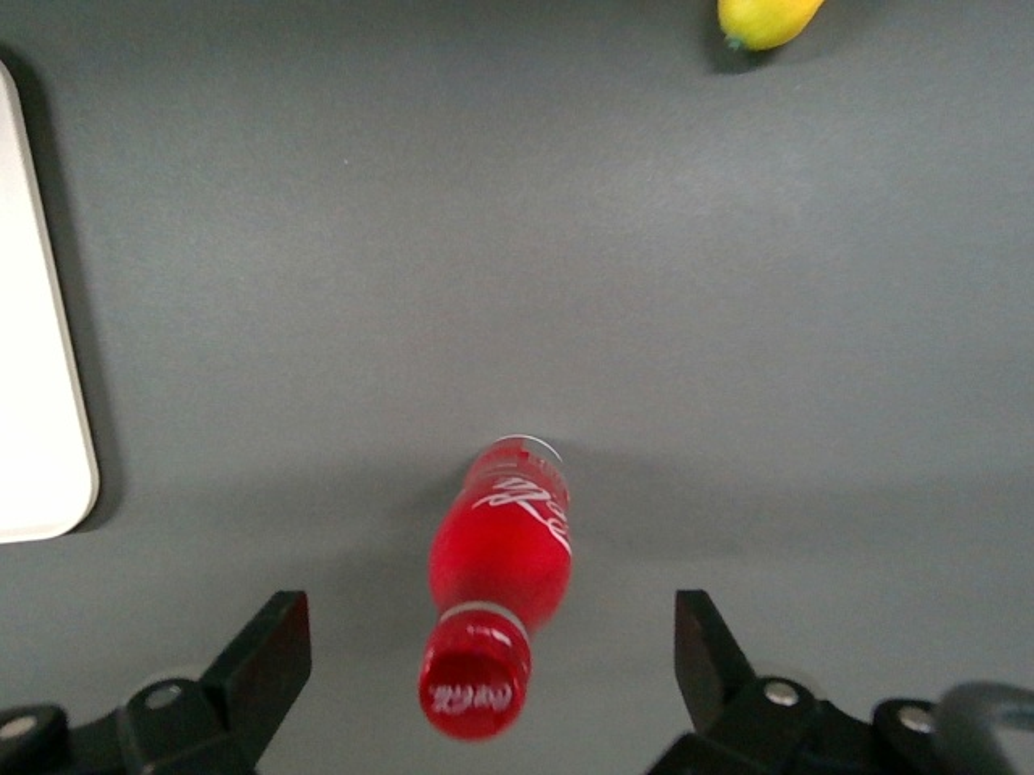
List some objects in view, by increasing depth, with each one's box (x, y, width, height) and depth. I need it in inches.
1. red coca-cola bottle: [418, 436, 152, 303]; 7.4 in
2. white tray: [0, 63, 99, 479]; 13.1 in

